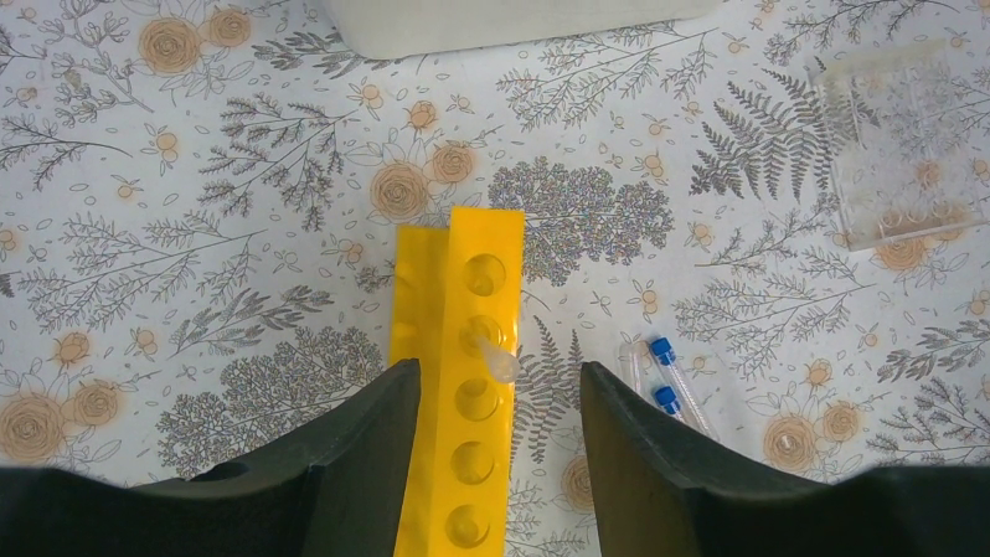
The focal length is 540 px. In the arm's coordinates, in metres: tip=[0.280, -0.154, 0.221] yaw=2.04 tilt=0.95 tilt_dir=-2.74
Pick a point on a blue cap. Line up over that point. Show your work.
Blue cap: at (661, 347)
Going straight down, the gripper lands at: (481, 358)
Offset right in the image: about 0.125 m
Offset up in the image: about 0.005 m
Image right, in the arm's axes = (cos(yaw), sin(yaw)) = (cos(2.04), sin(2.04)) = (-0.452, 0.892)
Image up, in the arm's axes = (-sin(yaw), cos(yaw)) = (-0.892, -0.452)
Move = offset right * image right + offset up * image up = 0.125 * (-0.452, 0.892) + 0.005 * (-0.892, -0.452) = (-0.061, 0.109) m
New position = tip + move = (0.280, -0.154) + (-0.061, 0.109) = (0.219, -0.045) m
Length of the move = sqrt((-0.061)^2 + 0.109^2) = 0.125 m
Lined up before moving (within 0.02 m)? 0.125 >= 0.02, so no
